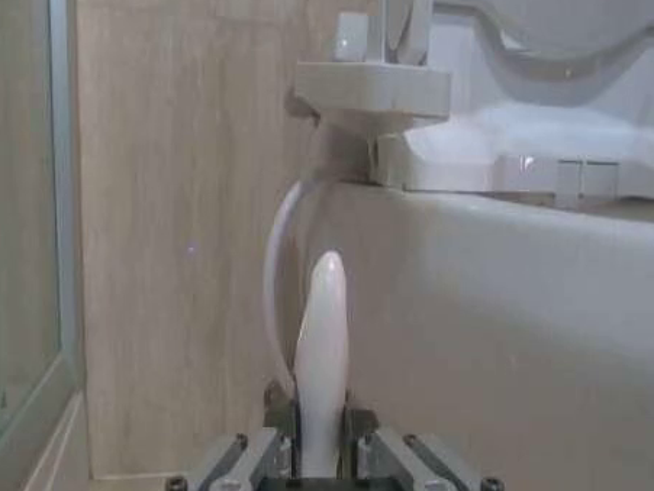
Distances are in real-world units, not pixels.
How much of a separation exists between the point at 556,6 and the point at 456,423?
364mm

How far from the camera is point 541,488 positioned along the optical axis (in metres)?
0.331

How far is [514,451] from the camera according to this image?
1.147 feet

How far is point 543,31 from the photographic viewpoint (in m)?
0.533

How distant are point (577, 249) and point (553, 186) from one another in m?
0.211

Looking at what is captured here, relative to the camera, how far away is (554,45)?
1.771 feet

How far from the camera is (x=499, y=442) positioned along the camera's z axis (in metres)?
0.359

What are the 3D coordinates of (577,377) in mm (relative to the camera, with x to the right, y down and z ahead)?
(163, 65, 311)

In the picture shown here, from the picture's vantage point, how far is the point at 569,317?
31.4 cm

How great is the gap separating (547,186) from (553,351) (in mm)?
216

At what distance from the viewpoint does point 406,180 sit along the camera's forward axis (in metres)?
0.465

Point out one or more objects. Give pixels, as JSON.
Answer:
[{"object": "toilet brush", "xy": [321, 345]}]

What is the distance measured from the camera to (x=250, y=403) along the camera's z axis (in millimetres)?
840

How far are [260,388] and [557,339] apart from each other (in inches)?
23.72

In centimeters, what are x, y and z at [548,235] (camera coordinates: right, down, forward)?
(15.0, -0.5, 32.7)
